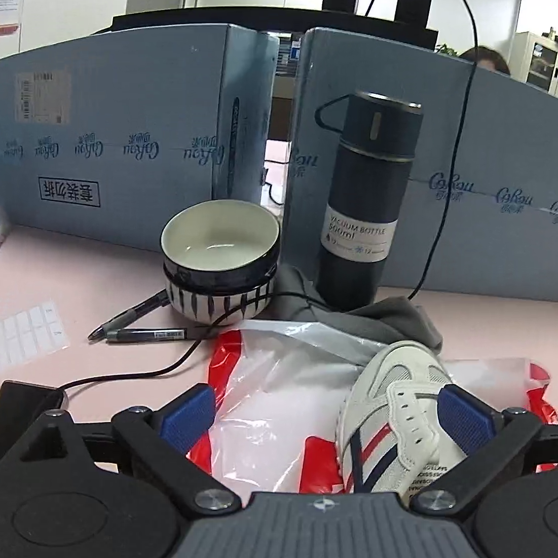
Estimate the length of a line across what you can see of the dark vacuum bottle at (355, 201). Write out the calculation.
True span: about 6.5 cm
Edge pixels: (328, 196), (400, 210)
Span in the image = sqrt((400 - 328)^2 + (210 - 196)^2) = 73 px
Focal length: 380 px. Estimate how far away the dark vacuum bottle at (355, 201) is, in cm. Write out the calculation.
Distance from the camera = focal length * true span / span in the image = 380 * 6.5 / 73 = 33.8 cm
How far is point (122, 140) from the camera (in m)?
0.38
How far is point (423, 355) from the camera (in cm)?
29.9
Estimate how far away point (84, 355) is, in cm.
29.9
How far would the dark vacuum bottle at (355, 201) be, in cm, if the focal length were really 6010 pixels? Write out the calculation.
Distance from the camera = focal length * true span / span in the image = 6010 * 6.5 / 73 = 535.1 cm
